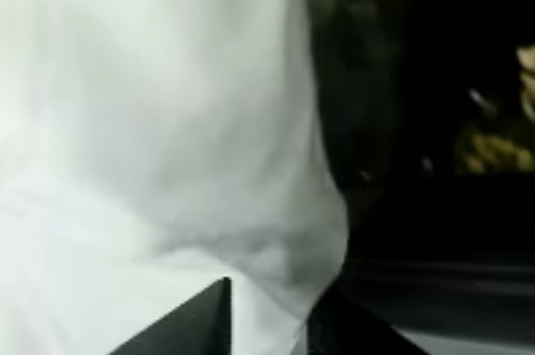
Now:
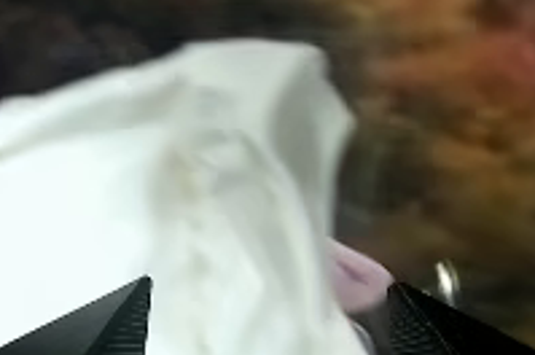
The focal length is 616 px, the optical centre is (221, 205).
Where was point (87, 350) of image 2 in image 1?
on the gripper
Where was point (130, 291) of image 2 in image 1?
on the gripper
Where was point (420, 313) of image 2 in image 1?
on the gripper
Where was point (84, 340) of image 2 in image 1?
on the gripper
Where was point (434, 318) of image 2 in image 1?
on the gripper
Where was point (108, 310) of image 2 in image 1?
on the gripper
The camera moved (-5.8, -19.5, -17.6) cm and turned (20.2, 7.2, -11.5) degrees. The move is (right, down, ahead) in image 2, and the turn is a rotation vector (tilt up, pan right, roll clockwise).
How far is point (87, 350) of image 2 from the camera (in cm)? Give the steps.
Match in image 1: it moves with the camera, so can't triangulate
Estimated depth ≈ 12.4 cm
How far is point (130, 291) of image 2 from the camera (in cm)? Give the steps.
Match in image 1: it moves with the camera, so can't triangulate
Estimated depth ≈ 15.4 cm
